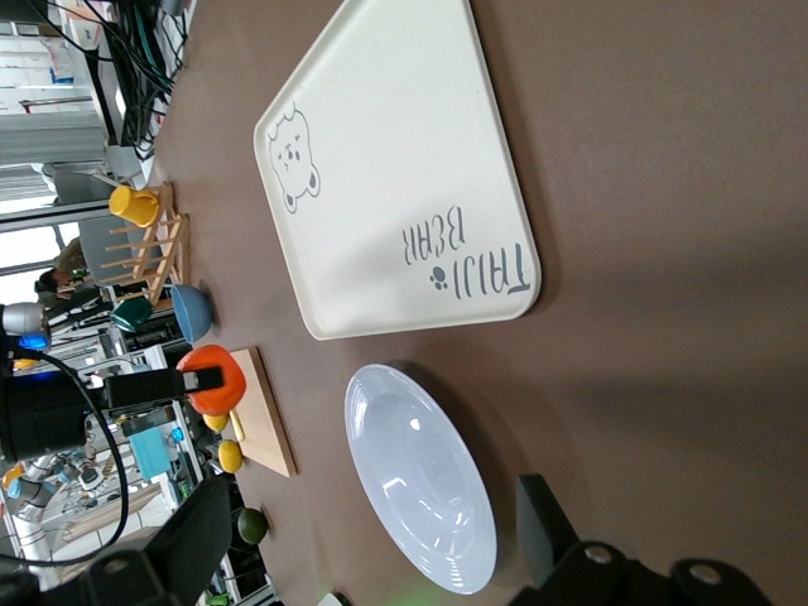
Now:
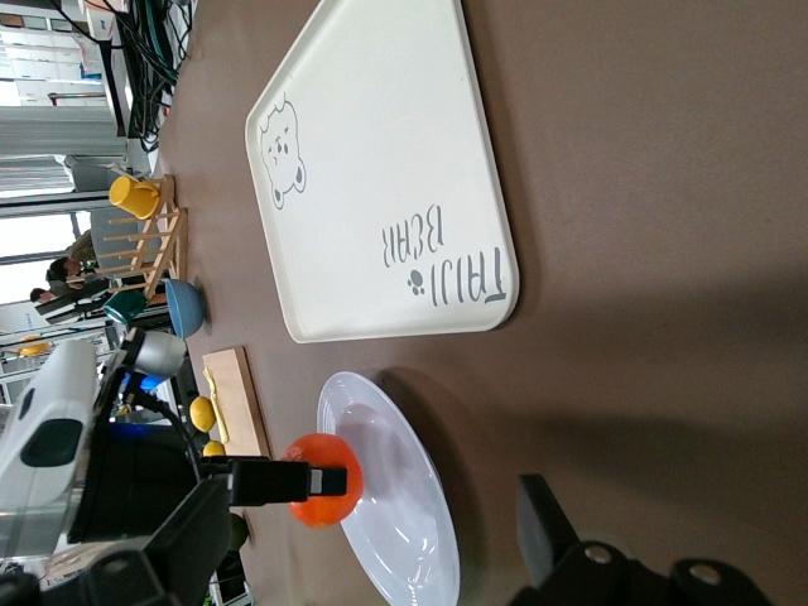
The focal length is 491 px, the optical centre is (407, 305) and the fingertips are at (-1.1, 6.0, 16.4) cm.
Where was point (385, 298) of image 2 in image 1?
[408, 293]
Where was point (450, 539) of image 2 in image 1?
[485, 511]
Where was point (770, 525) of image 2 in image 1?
[778, 472]
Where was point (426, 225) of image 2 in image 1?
[446, 225]
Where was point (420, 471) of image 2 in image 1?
[451, 451]
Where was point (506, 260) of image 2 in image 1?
[528, 255]
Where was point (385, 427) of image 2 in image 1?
[415, 413]
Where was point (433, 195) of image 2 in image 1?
[453, 197]
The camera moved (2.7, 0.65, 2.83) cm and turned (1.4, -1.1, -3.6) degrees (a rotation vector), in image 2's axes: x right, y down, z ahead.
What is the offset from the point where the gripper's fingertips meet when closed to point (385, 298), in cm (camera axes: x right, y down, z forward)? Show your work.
Same point in image 1: (408, 293)
Lens distortion: small
With the camera's turn undone = (408, 293) rotated by (-1.4, 1.1, 3.6) degrees = (418, 305)
Disparity in x = 418 - 385 = 33 px
Pixels from centre = 418 - 407 = 11 px
Depth = (focal length · move right - pixels from centre · move ahead) / disparity = (491 · 2.7 - 11 · 2.83) / 33 = (1325.7 - 31.13) / 33 = 1294.57 / 33 = 39.2 cm
Right of the camera = (x - centre x) · depth / focal length = (385 - 407) · 39.2 / 491 = -1.8 cm
Down from the camera = (y - centre y) · depth / focal length = (298 - 305) · 39.2 / 491 = -0.6 cm
Offset = (right, down, depth) - fingertips = (-1.8, -0.6, 39.2) - (-1.1, 6.0, 16.4) = (-0.7, -6.6, 22.8) cm
Between the fingers? no
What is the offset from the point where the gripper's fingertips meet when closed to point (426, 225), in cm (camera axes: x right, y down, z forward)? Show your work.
Same point in image 1: (446, 225)
Lens distortion: small
With the camera's turn undone = (446, 225) rotated by (-1.4, 1.1, 3.6) degrees = (460, 240)
Disparity in x = 460 - 426 = 34 px
Pixels from centre = 460 - 407 = 53 px
Depth = (focal length · move right - pixels from centre · move ahead) / disparity = (491 · 2.7 - 53 · 2.83) / 34 = (1325.7 - 149.99) / 34 = 1175.71 / 34 = 34.6 cm
Right of the camera = (x - centre x) · depth / focal length = (426 - 407) · 34.6 / 491 = 1.3 cm
Down from the camera = (y - centre y) · depth / focal length = (225 - 305) · 34.6 / 491 = -5.6 cm
Offset = (right, down, depth) - fingertips = (1.3, -5.6, 34.6) - (-1.1, 6.0, 16.4) = (2.4, -11.6, 18.2) cm
Between the fingers? no
